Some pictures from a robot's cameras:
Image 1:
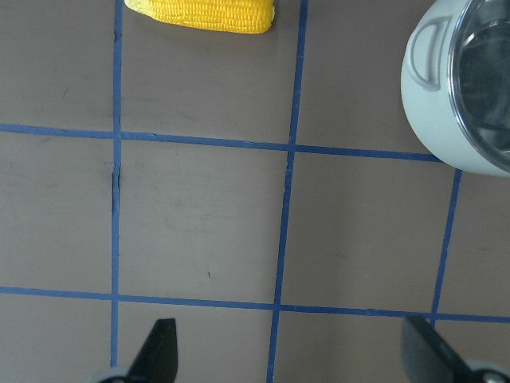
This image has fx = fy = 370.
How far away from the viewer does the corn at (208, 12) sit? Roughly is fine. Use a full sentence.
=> The z-distance from the camera to the corn at (208, 12) is 44 cm.
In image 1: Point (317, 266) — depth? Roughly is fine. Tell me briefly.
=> The range from the camera to point (317, 266) is 54 cm.
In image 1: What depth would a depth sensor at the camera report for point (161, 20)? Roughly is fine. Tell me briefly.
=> Point (161, 20) lies at roughly 46 cm from the camera.
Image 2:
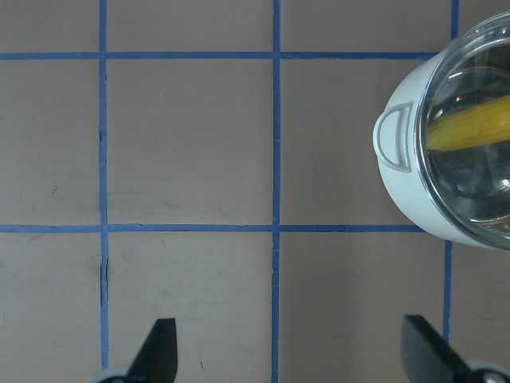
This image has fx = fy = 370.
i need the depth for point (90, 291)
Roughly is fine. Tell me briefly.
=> The scene depth at point (90, 291) is 51 cm.
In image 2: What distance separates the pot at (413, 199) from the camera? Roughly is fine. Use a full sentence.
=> The distance between the lens and the pot at (413, 199) is 40 cm.
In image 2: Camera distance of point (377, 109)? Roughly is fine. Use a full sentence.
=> Seen from the camera, point (377, 109) lies at a depth of 51 cm.
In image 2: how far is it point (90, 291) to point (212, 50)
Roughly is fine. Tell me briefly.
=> As the crow flies, point (90, 291) to point (212, 50) is 37 cm.
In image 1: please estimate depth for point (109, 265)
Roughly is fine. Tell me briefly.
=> Point (109, 265) sits 54 cm from the camera.
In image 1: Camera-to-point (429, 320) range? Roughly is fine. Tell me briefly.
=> Point (429, 320) lies at roughly 56 cm from the camera.
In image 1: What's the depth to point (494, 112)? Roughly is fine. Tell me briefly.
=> The camera is separated from point (494, 112) by 46 cm.
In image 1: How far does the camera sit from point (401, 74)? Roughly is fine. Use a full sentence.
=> Seen from the camera, point (401, 74) lies at a depth of 47 cm.
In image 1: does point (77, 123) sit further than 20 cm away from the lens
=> Yep.
